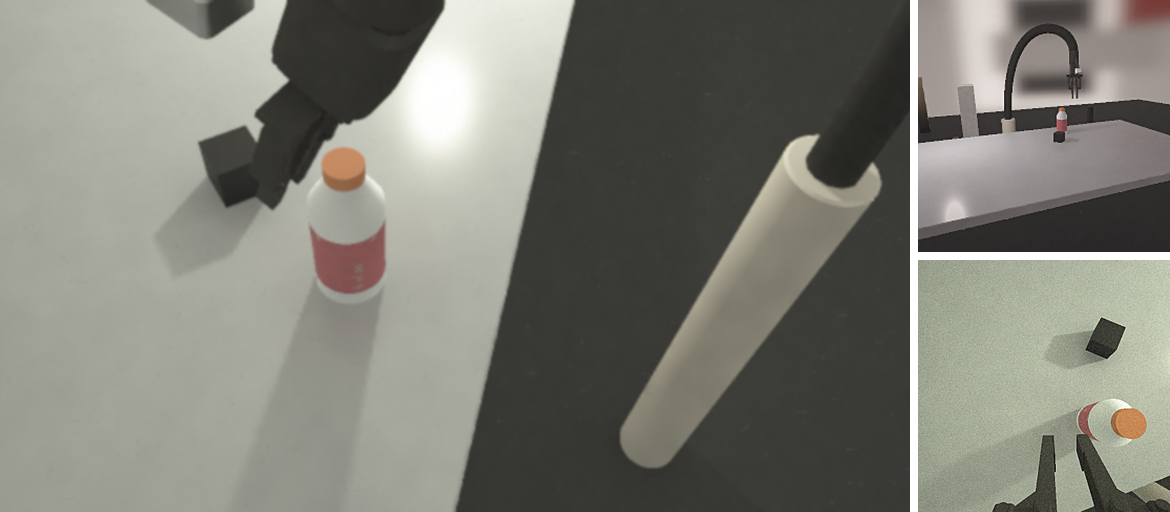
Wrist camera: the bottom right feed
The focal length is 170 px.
[request] What is the remaining forward travel for the fingers to reach the bottle?
[reply] 6.0 centimeters.
[request] From the wrist camera view, is the cube on the gripper's left side? True or false?
[reply] False.
[request] Please tell me how far I should go up or down in the gripper's own frame to center on the cube.
[reply] 7.7 centimeters up.
[request] Give the along-axis distance from the fingertip plane to the cube.
[reply] 18.8 centimeters.
[request] Relative to the TCP, is the bottle off to the right? True or false?
[reply] True.
